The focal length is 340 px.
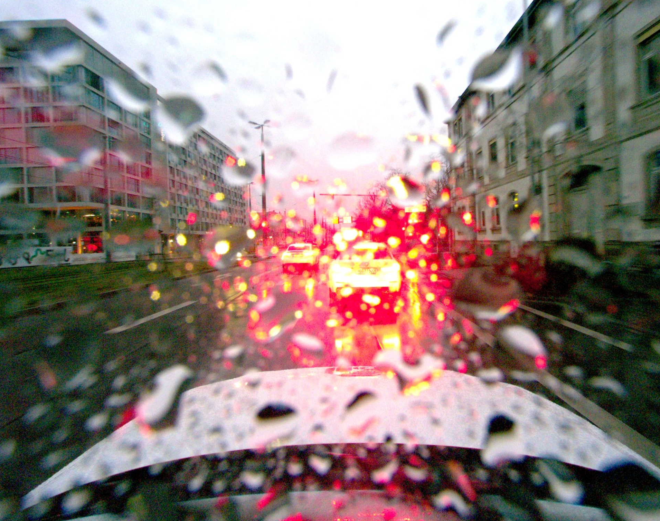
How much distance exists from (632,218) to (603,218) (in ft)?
5.97

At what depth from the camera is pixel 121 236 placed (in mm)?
54521

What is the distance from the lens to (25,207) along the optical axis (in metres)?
54.2

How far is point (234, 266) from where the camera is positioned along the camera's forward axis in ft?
68.0

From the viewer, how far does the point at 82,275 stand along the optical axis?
20.5 m

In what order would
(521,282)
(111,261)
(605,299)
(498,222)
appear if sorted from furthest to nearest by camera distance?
(111,261), (498,222), (521,282), (605,299)

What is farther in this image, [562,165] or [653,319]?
[562,165]

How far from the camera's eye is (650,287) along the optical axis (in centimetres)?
753

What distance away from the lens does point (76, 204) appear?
5345 centimetres

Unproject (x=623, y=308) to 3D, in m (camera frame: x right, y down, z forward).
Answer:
(5.97, 0.95, 6.53)

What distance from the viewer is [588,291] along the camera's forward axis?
7.77m

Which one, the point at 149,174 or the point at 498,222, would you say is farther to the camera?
the point at 149,174

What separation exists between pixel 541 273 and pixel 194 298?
9133 millimetres

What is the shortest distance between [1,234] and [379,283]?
7616 cm

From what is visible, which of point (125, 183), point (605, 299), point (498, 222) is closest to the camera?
point (605, 299)

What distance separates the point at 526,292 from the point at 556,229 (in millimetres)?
8552

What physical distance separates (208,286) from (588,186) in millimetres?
15645

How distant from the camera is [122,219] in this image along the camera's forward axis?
204 feet

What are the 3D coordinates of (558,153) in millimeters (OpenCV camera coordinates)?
(10437, -4816, 14428)

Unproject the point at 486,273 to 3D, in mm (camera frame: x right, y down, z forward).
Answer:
(5412, 443, 11236)

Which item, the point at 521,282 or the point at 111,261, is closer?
the point at 521,282

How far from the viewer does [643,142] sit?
10.0 metres

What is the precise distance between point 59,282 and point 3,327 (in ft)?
39.3
